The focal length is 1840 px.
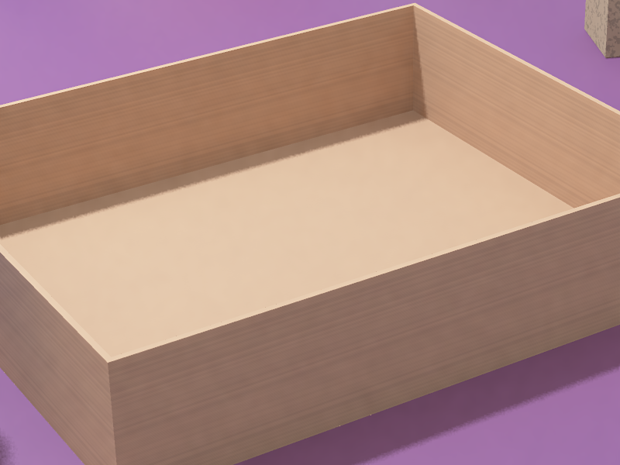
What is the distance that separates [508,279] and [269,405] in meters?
0.118

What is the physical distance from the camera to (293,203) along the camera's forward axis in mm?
920

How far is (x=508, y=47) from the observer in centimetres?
110.1

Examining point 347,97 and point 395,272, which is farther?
point 347,97

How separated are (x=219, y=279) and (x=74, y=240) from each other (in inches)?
3.26

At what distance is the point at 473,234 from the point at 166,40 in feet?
1.024

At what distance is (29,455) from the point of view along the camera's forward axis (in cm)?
73.7

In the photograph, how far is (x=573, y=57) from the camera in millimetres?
1085

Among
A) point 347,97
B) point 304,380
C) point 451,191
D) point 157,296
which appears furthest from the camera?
point 347,97

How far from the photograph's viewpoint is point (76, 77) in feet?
3.531

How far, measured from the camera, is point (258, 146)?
0.971 meters

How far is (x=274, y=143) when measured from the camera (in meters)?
0.976

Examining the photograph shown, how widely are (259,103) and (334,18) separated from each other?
205mm

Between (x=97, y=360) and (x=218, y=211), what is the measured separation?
9.43 inches

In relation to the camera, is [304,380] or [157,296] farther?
[157,296]

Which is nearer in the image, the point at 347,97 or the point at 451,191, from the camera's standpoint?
the point at 451,191

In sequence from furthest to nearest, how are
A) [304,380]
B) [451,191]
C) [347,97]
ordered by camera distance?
[347,97], [451,191], [304,380]

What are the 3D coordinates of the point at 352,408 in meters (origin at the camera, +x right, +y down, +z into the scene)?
(0.017, 0.072, 0.750)

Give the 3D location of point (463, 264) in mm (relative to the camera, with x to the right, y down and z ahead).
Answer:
(63, 13, 751)

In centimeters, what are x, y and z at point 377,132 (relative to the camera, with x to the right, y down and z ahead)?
(3.6, -5.4, 99.2)

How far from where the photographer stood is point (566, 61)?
108.0cm

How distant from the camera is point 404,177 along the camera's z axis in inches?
37.14
